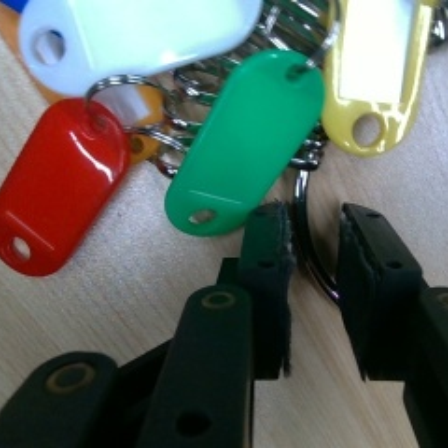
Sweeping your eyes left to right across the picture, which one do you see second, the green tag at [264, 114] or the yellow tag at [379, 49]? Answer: The yellow tag
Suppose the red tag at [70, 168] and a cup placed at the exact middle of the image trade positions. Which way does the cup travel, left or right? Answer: Left
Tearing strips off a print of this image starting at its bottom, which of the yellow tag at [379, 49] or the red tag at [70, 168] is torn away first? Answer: The red tag
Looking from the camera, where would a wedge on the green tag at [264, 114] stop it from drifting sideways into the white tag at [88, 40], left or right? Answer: Left
